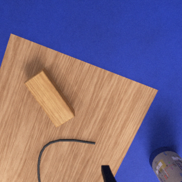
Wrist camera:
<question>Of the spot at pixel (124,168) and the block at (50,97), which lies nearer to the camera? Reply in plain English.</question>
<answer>The block at (50,97) is in front.</answer>
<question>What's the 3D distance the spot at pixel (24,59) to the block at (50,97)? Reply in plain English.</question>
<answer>Somewhere around 7.2 centimeters.</answer>
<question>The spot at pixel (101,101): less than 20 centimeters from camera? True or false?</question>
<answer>False.</answer>
